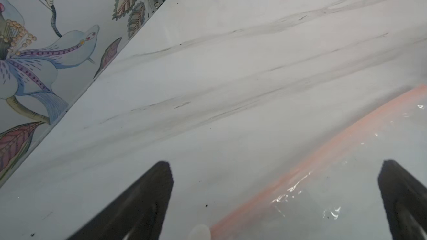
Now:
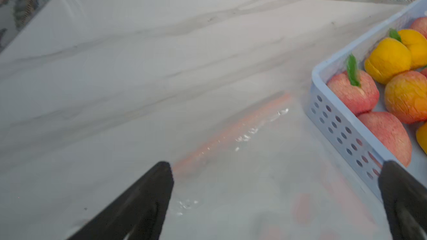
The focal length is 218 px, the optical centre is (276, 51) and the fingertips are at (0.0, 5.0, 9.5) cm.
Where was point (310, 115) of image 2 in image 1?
out of view
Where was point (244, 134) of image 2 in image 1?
[378, 130]
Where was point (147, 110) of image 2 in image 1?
[256, 101]
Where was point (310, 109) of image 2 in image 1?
out of view
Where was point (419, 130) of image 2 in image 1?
out of view
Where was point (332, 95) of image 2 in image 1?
out of view
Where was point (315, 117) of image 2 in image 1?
out of view
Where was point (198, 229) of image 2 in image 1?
out of view
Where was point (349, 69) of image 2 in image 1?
out of view
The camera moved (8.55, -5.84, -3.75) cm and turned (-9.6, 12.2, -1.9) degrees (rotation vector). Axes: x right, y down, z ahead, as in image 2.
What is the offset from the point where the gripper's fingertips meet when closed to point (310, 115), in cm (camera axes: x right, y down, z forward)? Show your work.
Same point in image 1: out of view, so can't triangulate
Depth by eye ≈ 29.2 cm
Right of the camera ≈ 4.6 cm
Down from the camera ≈ 8.1 cm
From the fingertips = (right, down, depth) − fingertips = (4.6, 8.1, 29.2) − (0.0, 5.0, 9.5) = (4.6, 3.1, 19.7) cm
Between the fingers? no
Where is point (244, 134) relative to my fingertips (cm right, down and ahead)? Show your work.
Same point in image 1: (378, 130)
Lens distortion: small
Without the rotation = (378, 130) rotated by (9.6, -12.2, 1.9) degrees = (321, 89)
Disparity in x = 321 − 244 = 77 px
Pixels from centre = 321 − 276 = 45 px
Depth = (focal length × move right − pixels from centre × move ahead) ÷ disparity = (218 × 8.55 − 45 × (-3.75)) ÷ 77 = (1863.9 − (-168.75)) ÷ 77 = 2032.65 ÷ 77 = 26.4 cm
Right of the camera ≈ -3.9 cm
Down from the camera ≈ 9.4 cm
From the fingertips = (right, down, depth) − fingertips = (-3.9, 9.4, 26.4) − (0.0, 5.0, 9.5) = (-3.9, 4.4, 16.9) cm
Between the fingers? no
